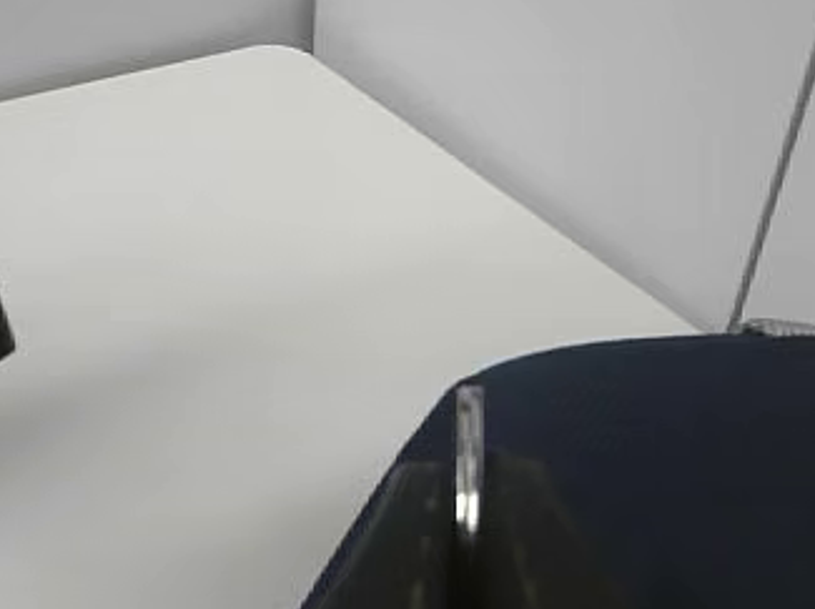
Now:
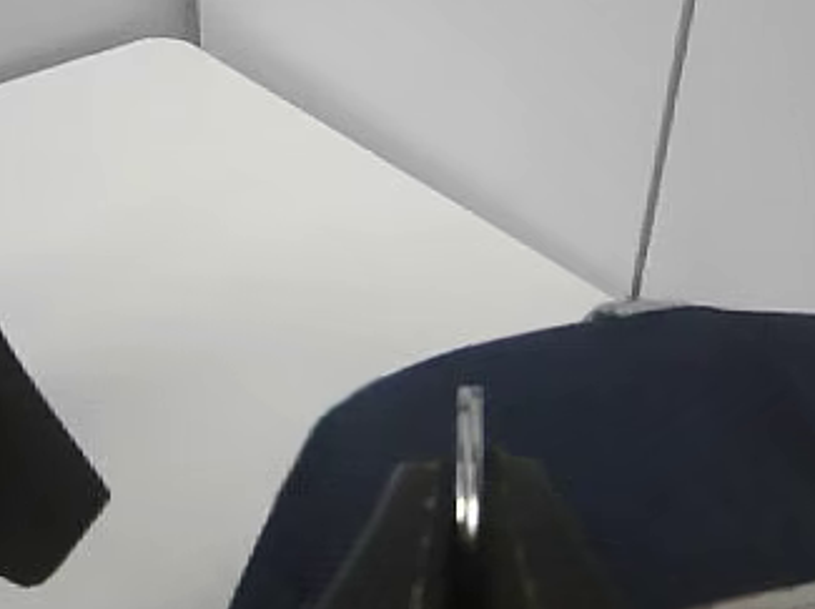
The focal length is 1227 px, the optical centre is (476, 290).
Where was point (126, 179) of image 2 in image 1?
[233, 176]
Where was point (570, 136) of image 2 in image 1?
[677, 169]
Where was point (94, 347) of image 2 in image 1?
[191, 333]
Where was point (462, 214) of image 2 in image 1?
[559, 239]
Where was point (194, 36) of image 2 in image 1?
[308, 46]
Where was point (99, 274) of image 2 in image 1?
[200, 264]
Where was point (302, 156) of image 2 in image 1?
[404, 170]
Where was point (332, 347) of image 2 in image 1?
[422, 355]
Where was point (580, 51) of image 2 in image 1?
[696, 85]
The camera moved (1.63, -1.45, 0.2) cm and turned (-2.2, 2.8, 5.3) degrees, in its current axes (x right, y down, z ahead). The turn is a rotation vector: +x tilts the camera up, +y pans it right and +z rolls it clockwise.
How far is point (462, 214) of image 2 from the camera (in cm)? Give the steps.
In image 1: (559, 239)
Lens distortion: small
Without the rotation = (559, 239) rotated by (2.2, -2.8, -5.3) degrees = (492, 187)
Shift in x = 492 - 462 = 30 px
Pixels from centre = 492 - 476 = 16 px
Depth = (focal length * move right - pixels from centre * move ahead) / shift = (1227 * 1.63 - 16 * 0.2) / 30 = (2000.01 - 3.2) / 30 = 1996.81 / 30 = 66.6 cm
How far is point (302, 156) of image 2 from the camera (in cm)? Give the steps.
In image 1: (404, 170)
Lens distortion: small
Without the rotation = (404, 170) rotated by (2.2, -2.8, -5.3) degrees = (330, 132)
Shift in x = 330 - 302 = 28 px
Pixels from centre = 330 - 476 = -146 px
Depth = (focal length * move right - pixels from centre * move ahead) / shift = (1227 * 1.63 - (-146) * 0.2) / 28 = (2000.01 - (-29.2)) / 28 = 2029.21 / 28 = 72.5 cm
